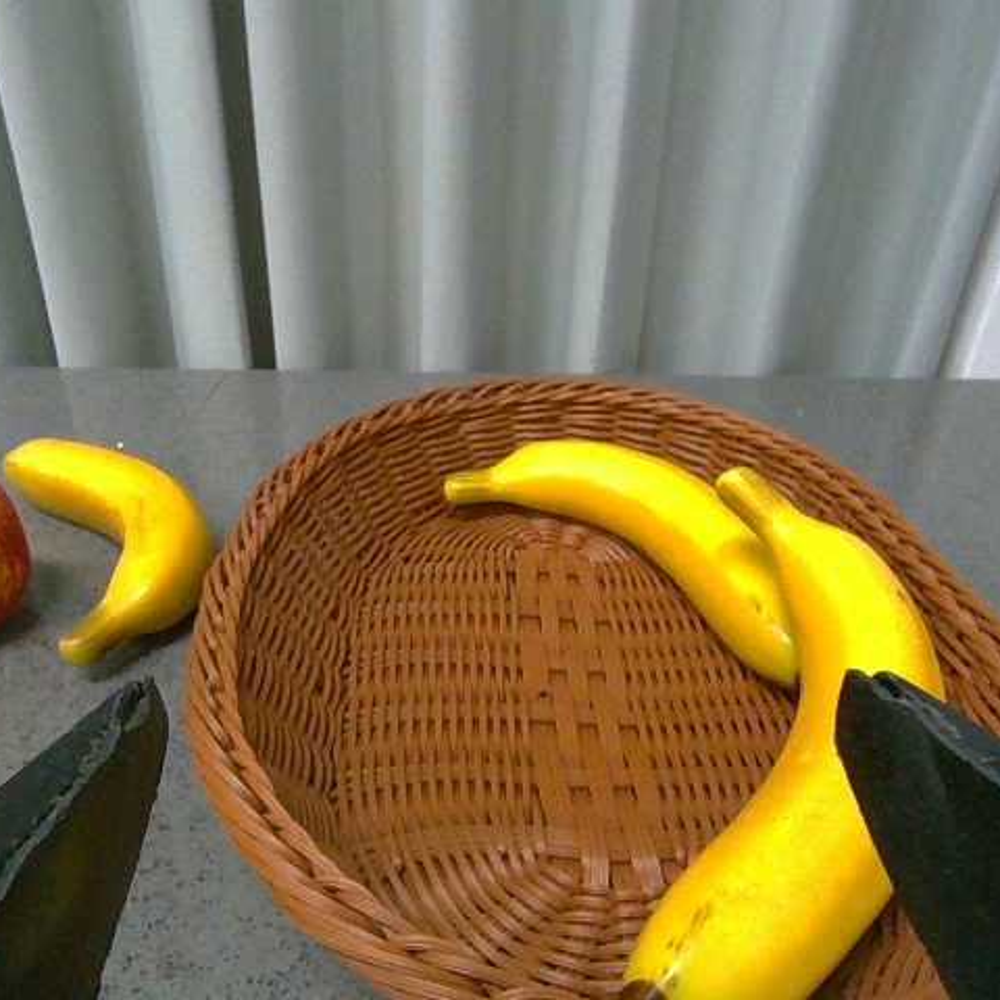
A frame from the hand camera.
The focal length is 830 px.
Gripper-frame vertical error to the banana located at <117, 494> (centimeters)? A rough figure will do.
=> Down: 12 cm
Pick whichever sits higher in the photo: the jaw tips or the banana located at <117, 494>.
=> The banana located at <117, 494>
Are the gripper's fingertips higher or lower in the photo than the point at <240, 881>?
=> Higher
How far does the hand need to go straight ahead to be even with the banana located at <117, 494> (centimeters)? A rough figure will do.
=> About 27 cm
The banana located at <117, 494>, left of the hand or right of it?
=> Left
